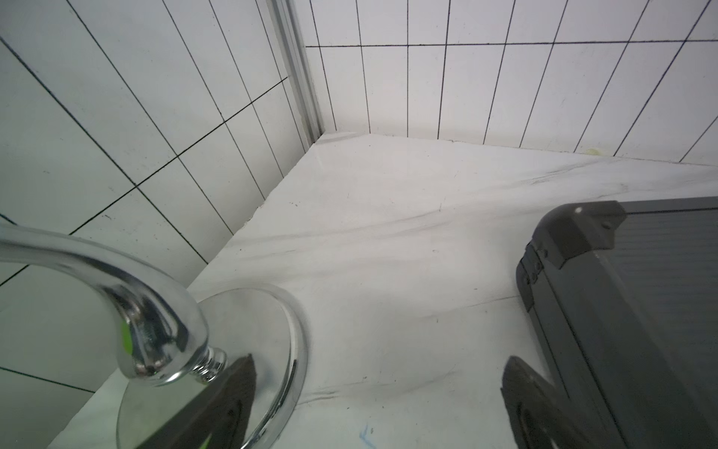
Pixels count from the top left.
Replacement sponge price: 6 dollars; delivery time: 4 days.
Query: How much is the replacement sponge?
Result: 6 dollars
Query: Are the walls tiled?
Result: Yes, the walls have white tiles with dark lines between them.
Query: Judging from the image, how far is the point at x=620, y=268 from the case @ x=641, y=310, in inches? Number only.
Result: 1.0
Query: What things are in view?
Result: Shiny metal stand with round base, dark grey box-like object, white surface, tiled walls, gripper fingers
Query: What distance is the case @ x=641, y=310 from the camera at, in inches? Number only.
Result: 5.3
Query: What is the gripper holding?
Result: The gripper doesn't appear to be holding anything.
